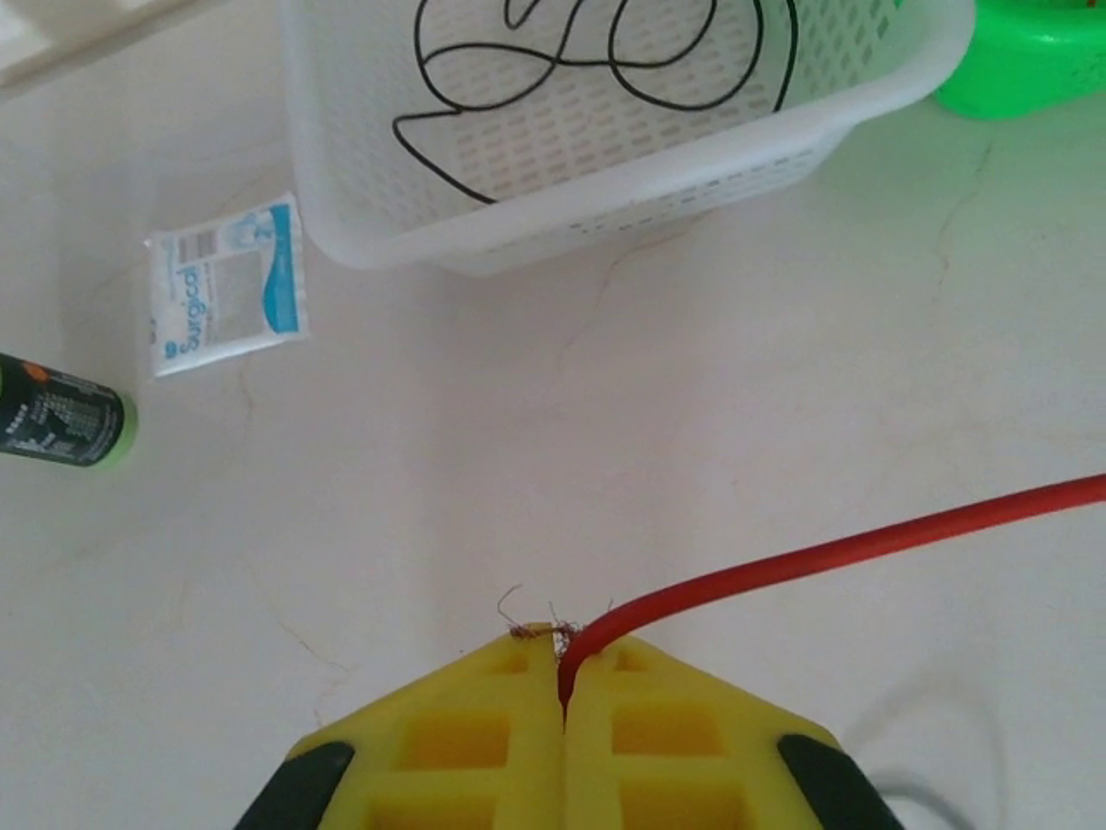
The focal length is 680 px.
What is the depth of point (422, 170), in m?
0.365
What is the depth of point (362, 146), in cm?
31.7
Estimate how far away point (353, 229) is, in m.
0.278
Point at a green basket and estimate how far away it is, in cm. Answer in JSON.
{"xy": [1034, 56], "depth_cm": 24.9}
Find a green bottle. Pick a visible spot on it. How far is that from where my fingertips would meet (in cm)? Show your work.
Where the fingertips would meet: at (565, 667), depth ≈ 9.4 cm
Green bottle: at (63, 419), depth ≈ 35.3 cm
Ahead = object depth - fingertip depth = 35.3 - 9.4 = 25.9 cm
Right of the fingertips ≈ -25.9 cm
Down from the fingertips ≈ -3.2 cm
Total distance = sqrt(ahead^2 + right^2 + down^2) = sqrt(25.9^2 + (-25.9)^2 + (-3.2)^2) = 36.8 cm
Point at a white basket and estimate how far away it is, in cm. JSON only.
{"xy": [574, 139], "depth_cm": 37.3}
